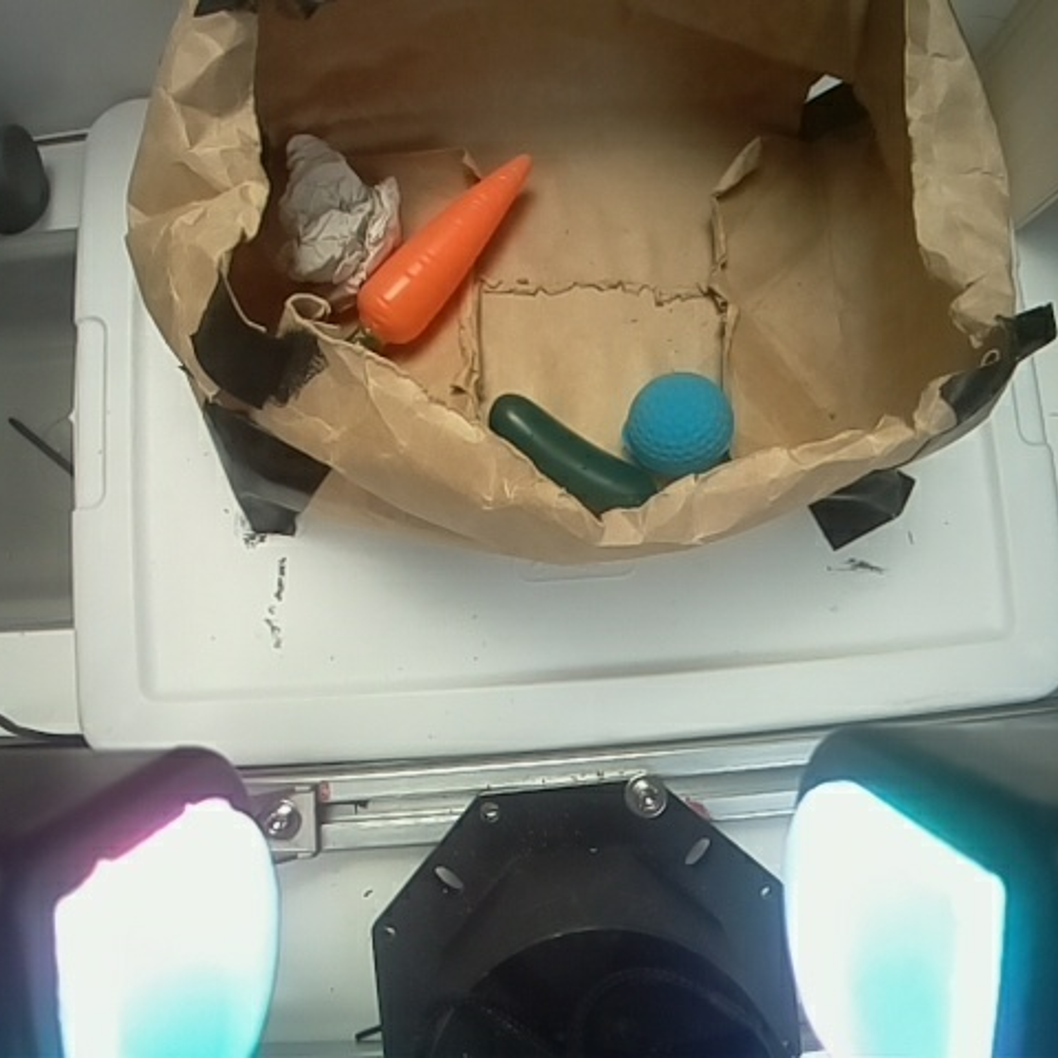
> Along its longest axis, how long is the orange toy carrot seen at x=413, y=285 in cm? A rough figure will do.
9
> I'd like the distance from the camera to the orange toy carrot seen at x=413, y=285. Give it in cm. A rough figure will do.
28
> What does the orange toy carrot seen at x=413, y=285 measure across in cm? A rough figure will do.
2
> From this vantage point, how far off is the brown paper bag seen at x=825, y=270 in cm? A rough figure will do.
29
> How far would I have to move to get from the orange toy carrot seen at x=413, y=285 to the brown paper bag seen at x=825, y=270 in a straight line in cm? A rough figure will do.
17
